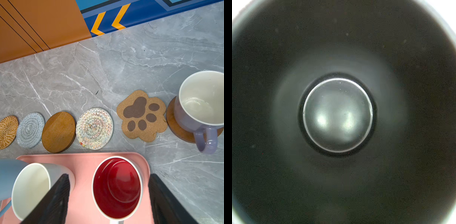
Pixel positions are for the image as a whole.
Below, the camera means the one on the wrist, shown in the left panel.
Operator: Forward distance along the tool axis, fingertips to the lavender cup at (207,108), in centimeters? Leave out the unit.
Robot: 17.3
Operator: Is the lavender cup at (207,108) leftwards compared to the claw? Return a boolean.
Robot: False
